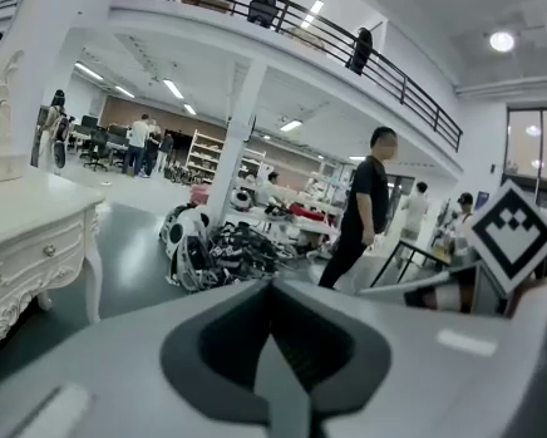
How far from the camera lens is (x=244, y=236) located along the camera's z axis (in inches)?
92.15

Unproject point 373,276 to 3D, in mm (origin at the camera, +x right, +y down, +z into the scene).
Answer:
(1596, 962, 2900)

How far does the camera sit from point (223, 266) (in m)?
1.73

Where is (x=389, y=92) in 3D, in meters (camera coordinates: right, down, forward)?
(2.215, -2.260, 2.746)

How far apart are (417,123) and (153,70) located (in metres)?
5.77

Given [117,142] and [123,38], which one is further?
[117,142]

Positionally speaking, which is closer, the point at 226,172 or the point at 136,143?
the point at 226,172

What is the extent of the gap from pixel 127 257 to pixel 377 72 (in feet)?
14.91

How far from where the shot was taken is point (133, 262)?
1.39 meters

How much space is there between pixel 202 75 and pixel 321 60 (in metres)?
2.50

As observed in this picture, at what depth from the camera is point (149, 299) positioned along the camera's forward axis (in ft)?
3.73

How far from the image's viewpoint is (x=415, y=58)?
9.003 feet

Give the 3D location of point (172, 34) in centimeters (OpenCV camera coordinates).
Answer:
(-130.4, -234.1, 154.9)

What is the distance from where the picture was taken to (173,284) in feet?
4.54

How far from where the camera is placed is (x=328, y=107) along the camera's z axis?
3.24 meters

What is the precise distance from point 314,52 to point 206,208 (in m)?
2.61

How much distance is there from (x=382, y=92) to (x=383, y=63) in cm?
87.2

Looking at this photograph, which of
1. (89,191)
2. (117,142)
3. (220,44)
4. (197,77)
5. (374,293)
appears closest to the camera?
(374,293)

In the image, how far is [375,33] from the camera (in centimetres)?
267.1

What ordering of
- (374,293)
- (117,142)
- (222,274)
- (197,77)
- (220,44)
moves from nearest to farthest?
(374,293), (222,274), (220,44), (197,77), (117,142)

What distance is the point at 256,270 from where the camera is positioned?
73.36 inches

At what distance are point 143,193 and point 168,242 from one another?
2388 mm

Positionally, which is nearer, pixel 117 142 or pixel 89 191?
pixel 89 191
